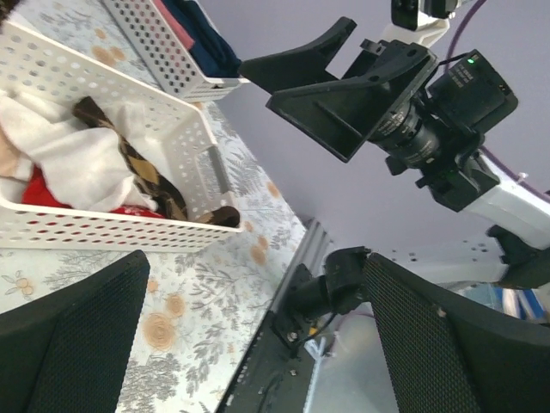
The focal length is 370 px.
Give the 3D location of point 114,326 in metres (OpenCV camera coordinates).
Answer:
(-0.049, 0.037, 0.111)

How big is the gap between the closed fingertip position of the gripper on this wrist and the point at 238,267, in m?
0.44

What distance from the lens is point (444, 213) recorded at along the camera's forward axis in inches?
33.48

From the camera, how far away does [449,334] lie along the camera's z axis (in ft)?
0.28

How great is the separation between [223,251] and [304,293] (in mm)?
157

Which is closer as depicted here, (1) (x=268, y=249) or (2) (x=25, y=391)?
(2) (x=25, y=391)

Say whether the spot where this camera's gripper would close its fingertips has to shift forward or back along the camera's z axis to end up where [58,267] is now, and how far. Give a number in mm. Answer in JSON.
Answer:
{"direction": "forward", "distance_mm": 199}

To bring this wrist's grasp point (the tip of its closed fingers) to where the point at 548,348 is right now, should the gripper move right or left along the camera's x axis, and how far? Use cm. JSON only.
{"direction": "right", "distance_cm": 4.9}

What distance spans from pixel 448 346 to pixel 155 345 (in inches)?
14.51

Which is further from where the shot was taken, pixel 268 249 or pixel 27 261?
pixel 268 249

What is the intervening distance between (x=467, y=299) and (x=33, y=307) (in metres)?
0.11

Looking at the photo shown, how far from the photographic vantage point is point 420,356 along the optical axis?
9.9cm

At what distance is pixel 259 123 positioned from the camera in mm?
881

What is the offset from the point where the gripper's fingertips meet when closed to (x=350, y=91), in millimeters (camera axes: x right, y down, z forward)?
(63, -107, 132)

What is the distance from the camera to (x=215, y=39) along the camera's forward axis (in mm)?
774

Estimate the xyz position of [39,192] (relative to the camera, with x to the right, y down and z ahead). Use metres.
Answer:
(-0.228, -0.014, 0.348)

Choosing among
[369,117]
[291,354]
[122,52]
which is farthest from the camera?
[122,52]

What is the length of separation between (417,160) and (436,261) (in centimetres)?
22.5

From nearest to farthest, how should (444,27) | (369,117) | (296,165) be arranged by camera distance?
1. (369,117)
2. (444,27)
3. (296,165)

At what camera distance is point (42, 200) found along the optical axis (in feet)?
1.14

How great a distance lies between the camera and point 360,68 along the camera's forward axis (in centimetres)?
35.8

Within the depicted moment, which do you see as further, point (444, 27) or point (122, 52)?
point (122, 52)

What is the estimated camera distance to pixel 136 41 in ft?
2.13

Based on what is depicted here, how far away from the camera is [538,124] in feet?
2.37

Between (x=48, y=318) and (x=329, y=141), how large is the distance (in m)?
0.25

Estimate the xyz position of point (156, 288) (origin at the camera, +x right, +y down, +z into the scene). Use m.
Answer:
(-0.140, 0.097, 0.430)

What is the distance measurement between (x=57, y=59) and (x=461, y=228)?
0.83 m
